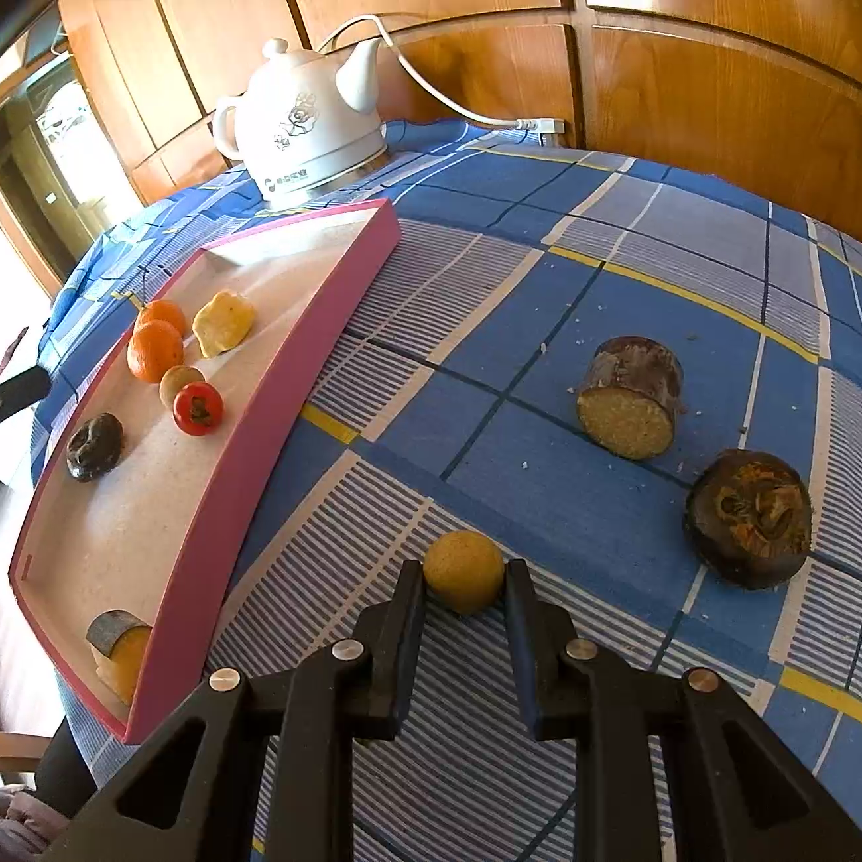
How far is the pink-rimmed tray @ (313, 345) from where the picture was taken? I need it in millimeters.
That's 169 mm.
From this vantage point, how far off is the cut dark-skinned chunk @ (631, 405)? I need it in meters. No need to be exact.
Somewhere near 0.12 m.
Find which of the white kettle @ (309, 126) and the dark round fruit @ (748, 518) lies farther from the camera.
the white kettle
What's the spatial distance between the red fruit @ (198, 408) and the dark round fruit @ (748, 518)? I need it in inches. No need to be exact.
~9 in
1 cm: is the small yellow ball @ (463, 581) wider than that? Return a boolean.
True
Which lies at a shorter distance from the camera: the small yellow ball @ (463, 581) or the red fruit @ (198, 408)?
The small yellow ball is nearer.
